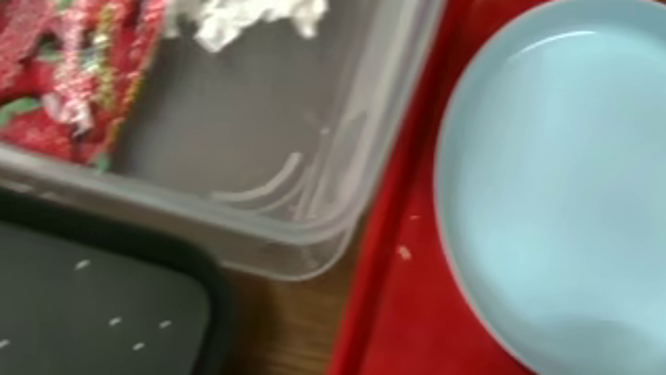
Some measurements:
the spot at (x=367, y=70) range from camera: 276 mm.
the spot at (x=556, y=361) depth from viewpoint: 277 mm.
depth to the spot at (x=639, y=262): 296 mm.
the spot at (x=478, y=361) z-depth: 283 mm.
